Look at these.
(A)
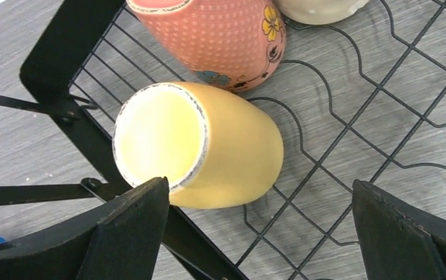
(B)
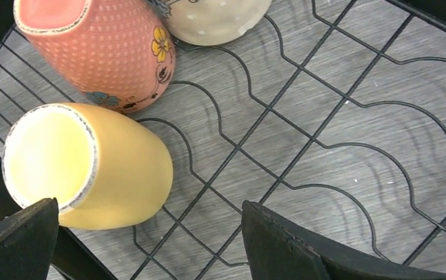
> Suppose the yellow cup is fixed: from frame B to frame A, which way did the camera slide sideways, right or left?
Left.
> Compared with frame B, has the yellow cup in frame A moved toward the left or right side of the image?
Right.
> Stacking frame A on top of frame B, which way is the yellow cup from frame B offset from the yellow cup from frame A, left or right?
Left.
